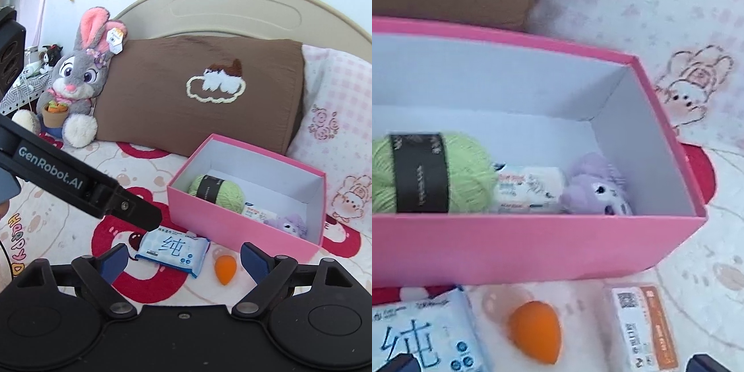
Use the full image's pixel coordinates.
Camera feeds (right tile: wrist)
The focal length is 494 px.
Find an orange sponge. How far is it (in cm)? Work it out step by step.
Position in the image: (537, 339)
Edges: (534, 301), (534, 360)
Size in pixels = 360 - 301 = 59 px
Real size ≈ 4.8 cm
Depth = focal length · real size / size in pixels = 494 · 4.8 / 59 = 40.2 cm
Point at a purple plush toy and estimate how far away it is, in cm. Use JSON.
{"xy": [600, 192], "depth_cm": 46.9}
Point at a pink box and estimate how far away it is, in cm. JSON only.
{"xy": [518, 249], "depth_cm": 36.9}
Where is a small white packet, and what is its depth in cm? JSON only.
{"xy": [531, 188], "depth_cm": 46.1}
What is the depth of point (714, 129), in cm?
62.6
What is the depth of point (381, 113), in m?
0.465
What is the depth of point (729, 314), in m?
0.505
